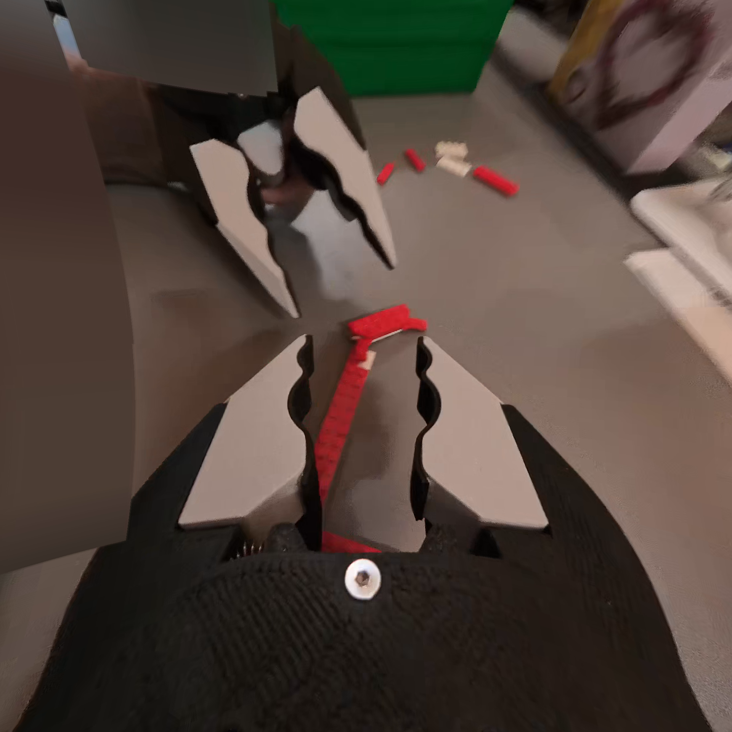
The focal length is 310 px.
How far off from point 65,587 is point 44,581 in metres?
0.011

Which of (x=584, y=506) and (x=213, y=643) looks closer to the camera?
(x=213, y=643)

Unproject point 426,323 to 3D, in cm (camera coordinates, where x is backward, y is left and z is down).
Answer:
(-23.3, -4.6, -3.2)

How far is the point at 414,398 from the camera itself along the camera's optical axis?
0.673 ft

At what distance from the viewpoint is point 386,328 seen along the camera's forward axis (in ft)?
0.708

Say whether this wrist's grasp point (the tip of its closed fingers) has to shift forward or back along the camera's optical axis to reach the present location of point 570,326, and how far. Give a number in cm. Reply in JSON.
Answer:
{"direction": "forward", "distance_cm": 9.1}

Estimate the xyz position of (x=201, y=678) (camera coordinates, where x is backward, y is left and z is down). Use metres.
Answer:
(-0.040, 0.022, 0.041)

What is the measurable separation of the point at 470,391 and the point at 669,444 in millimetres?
206

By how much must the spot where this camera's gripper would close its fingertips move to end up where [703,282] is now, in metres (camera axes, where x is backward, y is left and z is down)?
(-0.128, -0.309, -0.063)

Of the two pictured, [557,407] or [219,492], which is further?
[557,407]

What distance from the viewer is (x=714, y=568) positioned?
0.567ft

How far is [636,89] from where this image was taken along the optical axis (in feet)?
1.074

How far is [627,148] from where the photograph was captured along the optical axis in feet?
1.137

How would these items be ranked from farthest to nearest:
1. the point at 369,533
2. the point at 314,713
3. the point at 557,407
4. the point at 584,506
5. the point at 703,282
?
the point at 703,282 > the point at 557,407 > the point at 369,533 > the point at 584,506 > the point at 314,713

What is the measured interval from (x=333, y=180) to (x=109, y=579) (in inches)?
7.78

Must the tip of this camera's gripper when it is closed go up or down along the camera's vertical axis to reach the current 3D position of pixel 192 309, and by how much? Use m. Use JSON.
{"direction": "up", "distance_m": 0.027}

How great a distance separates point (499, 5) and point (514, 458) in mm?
500

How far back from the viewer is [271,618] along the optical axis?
0.150 ft

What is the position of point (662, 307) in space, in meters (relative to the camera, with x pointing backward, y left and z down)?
(-0.262, -0.253, -0.050)

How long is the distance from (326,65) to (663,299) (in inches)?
12.43

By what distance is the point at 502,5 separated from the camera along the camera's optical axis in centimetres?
33.5

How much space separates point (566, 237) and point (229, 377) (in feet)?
1.062

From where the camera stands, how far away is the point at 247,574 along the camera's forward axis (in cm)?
5.1

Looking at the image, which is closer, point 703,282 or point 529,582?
point 529,582

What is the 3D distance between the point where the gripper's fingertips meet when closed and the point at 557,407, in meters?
0.150

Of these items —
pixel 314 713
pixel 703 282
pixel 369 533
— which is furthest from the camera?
pixel 703 282

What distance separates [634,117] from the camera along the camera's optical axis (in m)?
0.335
